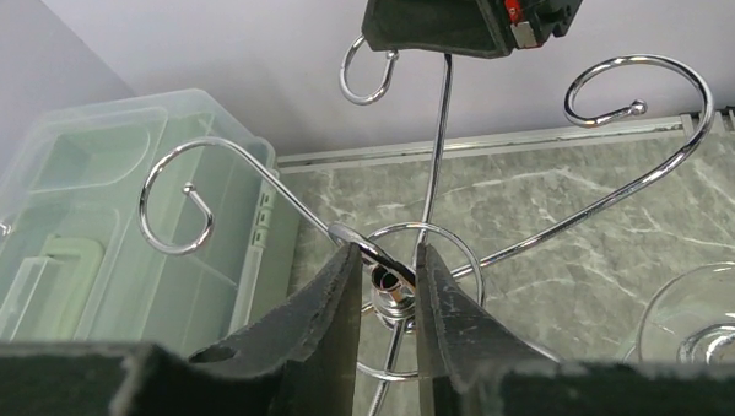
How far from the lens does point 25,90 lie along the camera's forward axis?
0.53 meters

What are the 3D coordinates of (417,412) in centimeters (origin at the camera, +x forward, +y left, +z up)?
(47.4, -4.6, -18.2)

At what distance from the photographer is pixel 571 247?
0.50 meters

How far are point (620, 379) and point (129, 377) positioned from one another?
0.03m

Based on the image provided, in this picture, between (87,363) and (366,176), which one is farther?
(366,176)

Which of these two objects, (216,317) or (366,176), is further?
(366,176)

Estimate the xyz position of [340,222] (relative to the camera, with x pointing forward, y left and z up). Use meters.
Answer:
(0.607, 0.029, -0.016)

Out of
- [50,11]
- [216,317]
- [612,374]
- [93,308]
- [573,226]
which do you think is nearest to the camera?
[612,374]

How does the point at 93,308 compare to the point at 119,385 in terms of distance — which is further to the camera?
the point at 93,308

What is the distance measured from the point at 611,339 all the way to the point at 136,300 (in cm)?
38.4

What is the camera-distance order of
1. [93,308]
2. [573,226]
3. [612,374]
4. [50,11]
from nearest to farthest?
[612,374], [93,308], [573,226], [50,11]

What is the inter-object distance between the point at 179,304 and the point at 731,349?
43.0 centimetres

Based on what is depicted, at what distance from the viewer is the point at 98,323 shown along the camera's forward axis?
1.224ft

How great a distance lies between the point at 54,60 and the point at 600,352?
1.965 feet

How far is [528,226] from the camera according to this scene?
0.53m

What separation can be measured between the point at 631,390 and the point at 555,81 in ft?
1.91

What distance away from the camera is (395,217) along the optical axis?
587mm

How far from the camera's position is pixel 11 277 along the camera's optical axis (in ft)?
1.38

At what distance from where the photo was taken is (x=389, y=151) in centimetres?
65.1

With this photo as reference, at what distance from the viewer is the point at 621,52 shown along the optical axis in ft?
1.69

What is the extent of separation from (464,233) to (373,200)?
116 mm

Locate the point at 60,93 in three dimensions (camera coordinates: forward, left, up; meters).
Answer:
(0.563, 0.313, 0.117)

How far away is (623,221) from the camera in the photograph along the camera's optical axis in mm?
498
